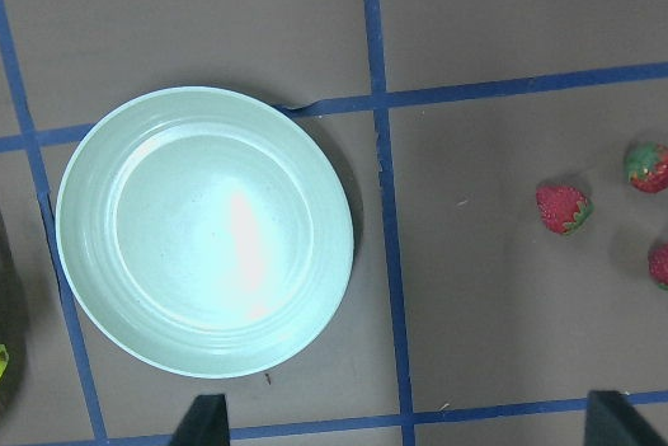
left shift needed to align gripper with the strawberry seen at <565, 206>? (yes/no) no
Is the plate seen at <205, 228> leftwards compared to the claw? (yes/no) yes
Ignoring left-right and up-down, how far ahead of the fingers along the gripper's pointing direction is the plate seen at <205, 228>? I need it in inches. 10.1
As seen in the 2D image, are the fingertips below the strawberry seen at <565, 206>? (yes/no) yes
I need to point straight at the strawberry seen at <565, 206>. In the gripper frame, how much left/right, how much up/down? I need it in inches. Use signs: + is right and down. [4.5, -1.1]
